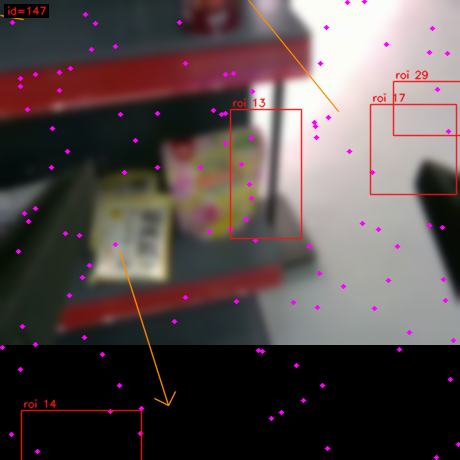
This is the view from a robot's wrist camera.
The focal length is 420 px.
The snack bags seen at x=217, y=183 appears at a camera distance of 0.72 m.
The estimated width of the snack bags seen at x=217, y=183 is 0.16 m.
